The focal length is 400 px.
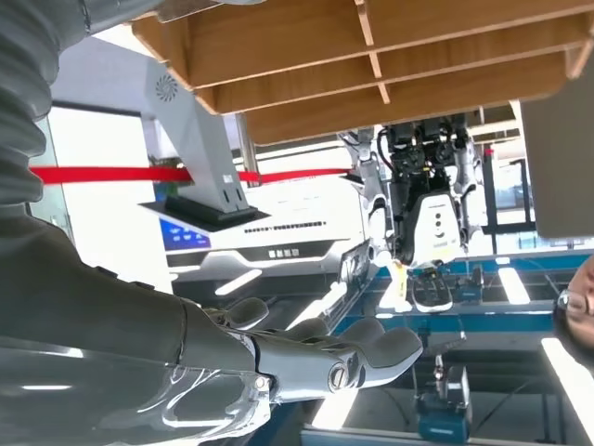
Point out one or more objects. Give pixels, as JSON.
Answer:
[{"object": "organizer", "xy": [385, 56]}]

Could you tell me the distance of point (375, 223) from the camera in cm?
218.3

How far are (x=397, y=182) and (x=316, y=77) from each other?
2089 millimetres

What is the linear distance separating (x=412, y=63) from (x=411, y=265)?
81.66 inches

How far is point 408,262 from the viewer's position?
2189 mm

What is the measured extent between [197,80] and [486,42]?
16.2 centimetres

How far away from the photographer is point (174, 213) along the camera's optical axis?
1467 millimetres

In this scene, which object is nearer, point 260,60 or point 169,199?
point 260,60

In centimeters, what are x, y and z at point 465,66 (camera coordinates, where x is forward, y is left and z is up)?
(21.3, -9.2, 8.5)

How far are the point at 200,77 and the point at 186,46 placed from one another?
21 mm

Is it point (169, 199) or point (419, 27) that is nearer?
point (419, 27)

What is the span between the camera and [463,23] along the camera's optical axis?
18.9cm

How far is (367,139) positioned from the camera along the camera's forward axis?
222.7 centimetres

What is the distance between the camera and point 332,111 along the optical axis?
264 millimetres

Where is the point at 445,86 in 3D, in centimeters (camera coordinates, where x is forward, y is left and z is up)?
(24.1, -9.1, 8.3)

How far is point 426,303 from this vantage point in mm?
2284

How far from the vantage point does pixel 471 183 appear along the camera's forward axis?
2.325 metres
